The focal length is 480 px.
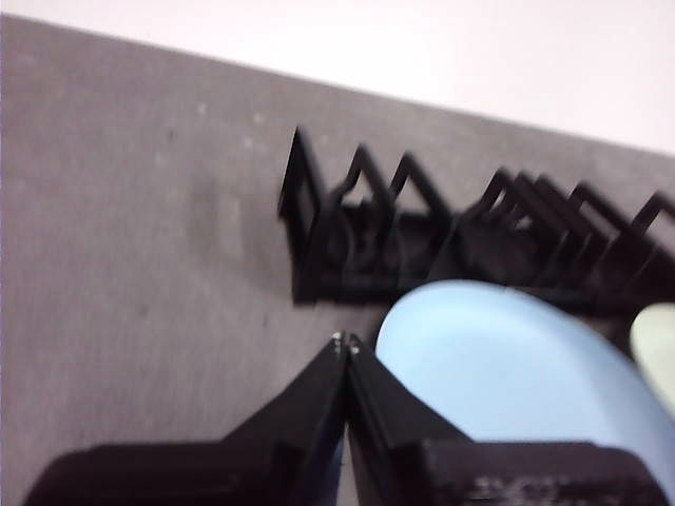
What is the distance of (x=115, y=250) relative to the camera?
1.062 ft

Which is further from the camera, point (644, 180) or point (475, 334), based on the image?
point (644, 180)

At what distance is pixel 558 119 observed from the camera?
926 mm

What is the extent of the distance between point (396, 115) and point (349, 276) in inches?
18.10

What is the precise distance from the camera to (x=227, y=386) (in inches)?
10.43

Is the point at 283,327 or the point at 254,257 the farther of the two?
the point at 254,257

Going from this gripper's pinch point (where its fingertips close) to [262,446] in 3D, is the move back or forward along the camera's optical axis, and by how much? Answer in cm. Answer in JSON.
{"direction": "back", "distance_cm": 7.6}

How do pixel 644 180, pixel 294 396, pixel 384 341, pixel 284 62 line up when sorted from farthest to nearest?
pixel 644 180 > pixel 284 62 > pixel 384 341 > pixel 294 396

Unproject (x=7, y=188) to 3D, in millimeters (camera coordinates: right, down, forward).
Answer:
(-241, -47, 343)

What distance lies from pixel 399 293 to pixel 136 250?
188 mm

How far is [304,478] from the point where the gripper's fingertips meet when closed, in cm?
6.0

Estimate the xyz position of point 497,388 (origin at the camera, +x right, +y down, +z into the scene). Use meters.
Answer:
(0.102, 0.091, 0.323)

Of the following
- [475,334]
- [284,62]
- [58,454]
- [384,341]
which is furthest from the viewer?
[284,62]

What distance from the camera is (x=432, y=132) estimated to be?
28.18 inches

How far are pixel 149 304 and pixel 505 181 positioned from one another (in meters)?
0.317

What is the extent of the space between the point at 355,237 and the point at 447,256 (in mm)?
101

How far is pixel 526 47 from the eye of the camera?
82.1cm

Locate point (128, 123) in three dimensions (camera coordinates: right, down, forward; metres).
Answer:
(-0.212, -0.127, 0.471)

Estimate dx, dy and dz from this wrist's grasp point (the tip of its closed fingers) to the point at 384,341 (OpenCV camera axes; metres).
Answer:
(0.025, 0.029, 0.175)

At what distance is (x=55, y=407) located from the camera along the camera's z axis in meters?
0.229

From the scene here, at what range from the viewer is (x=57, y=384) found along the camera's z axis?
0.780ft

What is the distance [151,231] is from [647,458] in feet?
1.194

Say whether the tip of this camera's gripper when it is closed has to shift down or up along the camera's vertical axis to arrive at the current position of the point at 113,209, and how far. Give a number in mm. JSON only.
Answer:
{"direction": "up", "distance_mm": 60}

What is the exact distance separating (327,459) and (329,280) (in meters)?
0.242

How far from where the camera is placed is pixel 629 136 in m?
0.990

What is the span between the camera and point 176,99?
551 millimetres

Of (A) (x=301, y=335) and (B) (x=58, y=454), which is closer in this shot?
(B) (x=58, y=454)
